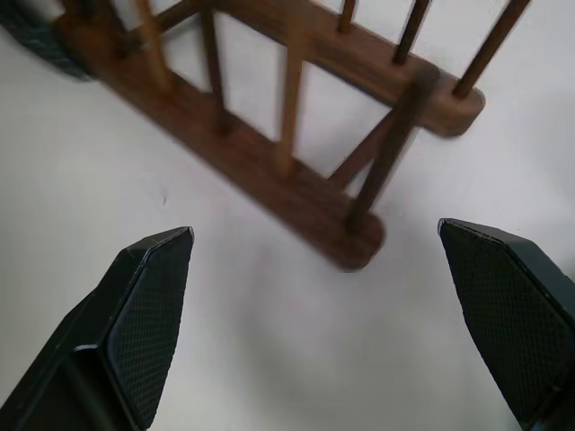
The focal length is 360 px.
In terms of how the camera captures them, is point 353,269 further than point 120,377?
Yes

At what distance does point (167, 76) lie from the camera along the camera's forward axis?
0.638 feet

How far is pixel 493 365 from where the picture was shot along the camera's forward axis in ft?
0.252

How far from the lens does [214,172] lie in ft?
0.625

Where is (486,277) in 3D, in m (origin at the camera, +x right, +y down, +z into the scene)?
(0.047, 0.014, 0.080)

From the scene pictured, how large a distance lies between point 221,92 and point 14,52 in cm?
15.3

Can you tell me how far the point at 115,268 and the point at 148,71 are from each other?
0.173 meters

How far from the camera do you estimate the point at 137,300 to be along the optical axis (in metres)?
0.066

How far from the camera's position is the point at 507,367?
7.2 centimetres

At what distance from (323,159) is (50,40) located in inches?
7.18

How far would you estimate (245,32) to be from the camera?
24.1cm

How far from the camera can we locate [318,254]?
17.2 cm

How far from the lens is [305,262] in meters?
0.170

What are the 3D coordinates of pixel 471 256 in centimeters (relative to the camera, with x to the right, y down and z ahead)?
(4.6, 1.0, 8.7)

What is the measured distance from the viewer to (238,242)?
0.172 meters

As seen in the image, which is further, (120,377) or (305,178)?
(305,178)

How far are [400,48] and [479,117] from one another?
70mm

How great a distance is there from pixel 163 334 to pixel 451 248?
3.01 inches

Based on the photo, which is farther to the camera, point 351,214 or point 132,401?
point 351,214

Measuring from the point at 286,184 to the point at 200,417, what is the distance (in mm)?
107

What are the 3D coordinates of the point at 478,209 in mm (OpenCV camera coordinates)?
(104, -4, 187)

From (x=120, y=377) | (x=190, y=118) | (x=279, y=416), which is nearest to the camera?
(x=120, y=377)

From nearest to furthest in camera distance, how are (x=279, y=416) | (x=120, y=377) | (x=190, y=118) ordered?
(x=120, y=377), (x=279, y=416), (x=190, y=118)
